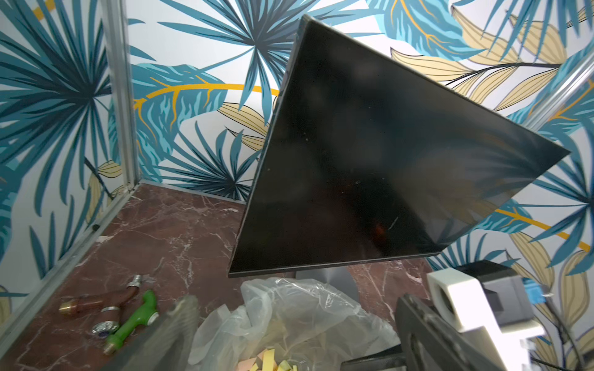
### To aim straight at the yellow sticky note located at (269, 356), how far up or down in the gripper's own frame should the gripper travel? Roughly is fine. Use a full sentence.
In the wrist camera image, the vertical offset of the yellow sticky note located at (269, 356) from the gripper's pointing line is 327 mm down.

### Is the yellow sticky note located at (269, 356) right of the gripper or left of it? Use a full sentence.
The yellow sticky note located at (269, 356) is positioned to the gripper's left.

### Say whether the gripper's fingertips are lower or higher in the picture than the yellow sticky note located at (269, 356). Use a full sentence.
In the picture, the gripper's fingertips appear higher than the yellow sticky note located at (269, 356).

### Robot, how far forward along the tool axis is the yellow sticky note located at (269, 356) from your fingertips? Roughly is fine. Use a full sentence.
Counting only the direction the gripper points, the yellow sticky note located at (269, 356) is ahead of the jaw tips by 135 mm.

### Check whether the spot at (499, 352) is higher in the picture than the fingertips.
No.

